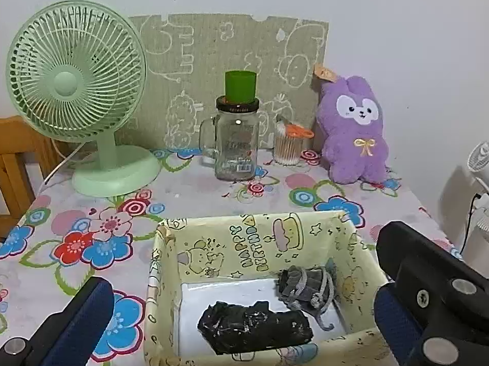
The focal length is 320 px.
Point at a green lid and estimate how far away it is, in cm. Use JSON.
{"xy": [240, 83], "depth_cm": 47.5}
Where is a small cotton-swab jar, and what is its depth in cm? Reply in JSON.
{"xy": [291, 136], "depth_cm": 55.3}
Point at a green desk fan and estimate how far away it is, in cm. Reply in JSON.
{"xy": [75, 60], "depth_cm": 33.7}
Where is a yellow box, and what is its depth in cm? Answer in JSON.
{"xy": [214, 249], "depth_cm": 31.4}
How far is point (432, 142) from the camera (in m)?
0.70
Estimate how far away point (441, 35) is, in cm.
55.4
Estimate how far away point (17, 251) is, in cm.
36.9
